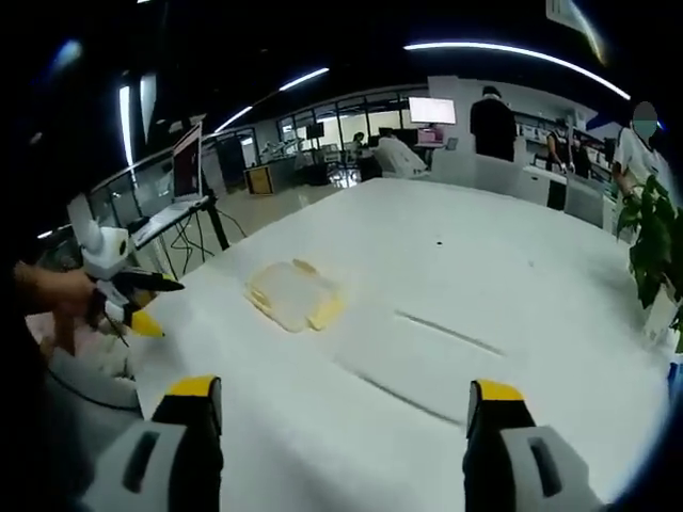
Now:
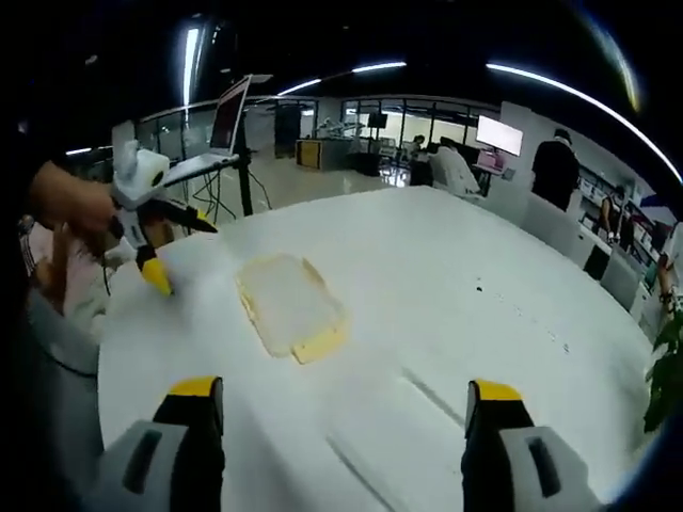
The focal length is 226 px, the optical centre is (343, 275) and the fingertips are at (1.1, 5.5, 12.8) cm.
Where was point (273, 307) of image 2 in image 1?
[282, 299]
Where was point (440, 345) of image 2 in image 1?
[422, 288]
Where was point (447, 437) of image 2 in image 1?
[447, 347]
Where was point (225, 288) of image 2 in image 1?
[237, 301]
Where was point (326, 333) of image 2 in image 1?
[329, 303]
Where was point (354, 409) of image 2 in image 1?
[368, 346]
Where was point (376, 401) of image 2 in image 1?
[383, 337]
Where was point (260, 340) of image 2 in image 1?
[279, 325]
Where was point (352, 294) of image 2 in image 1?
[341, 272]
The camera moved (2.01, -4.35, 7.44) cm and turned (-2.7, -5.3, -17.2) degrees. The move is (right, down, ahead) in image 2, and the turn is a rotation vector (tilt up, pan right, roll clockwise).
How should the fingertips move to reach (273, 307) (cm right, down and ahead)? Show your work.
In image 1: (282, 299)
Lens distortion: small
Corrected for the turn = (282, 299) rotated by (2.7, 5.3, 17.2) degrees = (301, 272)
Shift in y = 272 - 307 = -35 px
Pixels from centre = 272 - 275 = -3 px
Depth = (focal length * move down - pixels from centre * move ahead) / shift = (226 * (-4.35) - (-3) * 7.44) / (-35) = (-983.1 - (-22.32)) / (-35) = -960.78 / (-35) = 27.5 cm
Right of the camera ≈ -8.8 cm
Down from the camera ≈ 4.1 cm
From the fingertips = (right, down, depth) - fingertips = (-8.8, 4.1, 27.5) - (1.1, 5.5, 12.8) = (-9.9, -1.4, 14.7) cm
Between the fingers? no
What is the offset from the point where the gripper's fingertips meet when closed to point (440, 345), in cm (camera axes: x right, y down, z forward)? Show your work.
In image 1: (422, 288)
Lens distortion: too large to triangulate
Estimated depth ≈ 24.9 cm
Right of the camera ≈ 11.9 cm
Down from the camera ≈ 8.6 cm
From the fingertips = (right, down, depth) - fingertips = (11.9, 8.6, 24.9) - (1.1, 5.5, 12.8) = (10.8, 3.1, 12.1) cm
Between the fingers? no
